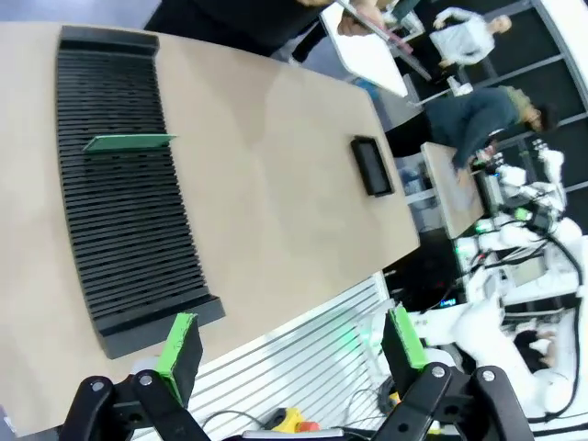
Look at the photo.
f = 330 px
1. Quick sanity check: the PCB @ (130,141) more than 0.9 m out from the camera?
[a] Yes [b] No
[b]
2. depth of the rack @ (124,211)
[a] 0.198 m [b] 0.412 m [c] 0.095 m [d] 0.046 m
[b]
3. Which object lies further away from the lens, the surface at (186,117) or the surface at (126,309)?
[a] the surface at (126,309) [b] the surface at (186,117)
[b]
